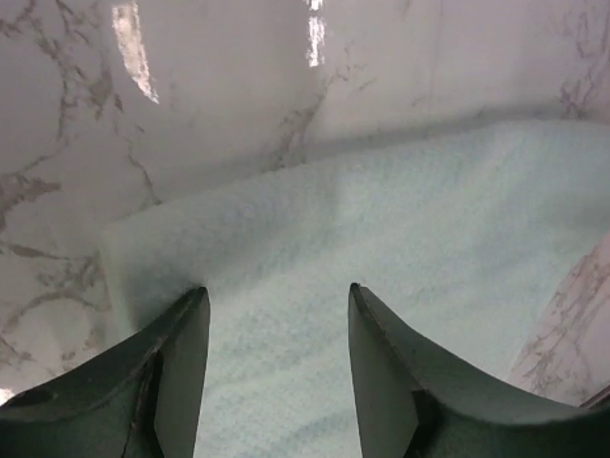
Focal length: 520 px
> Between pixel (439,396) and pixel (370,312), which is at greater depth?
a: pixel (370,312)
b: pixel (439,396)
a
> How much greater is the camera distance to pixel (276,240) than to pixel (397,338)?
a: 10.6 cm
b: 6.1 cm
b
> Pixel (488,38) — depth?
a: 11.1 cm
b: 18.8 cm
b
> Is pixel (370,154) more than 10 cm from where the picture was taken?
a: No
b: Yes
b
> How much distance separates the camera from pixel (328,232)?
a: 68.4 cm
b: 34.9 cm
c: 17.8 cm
c
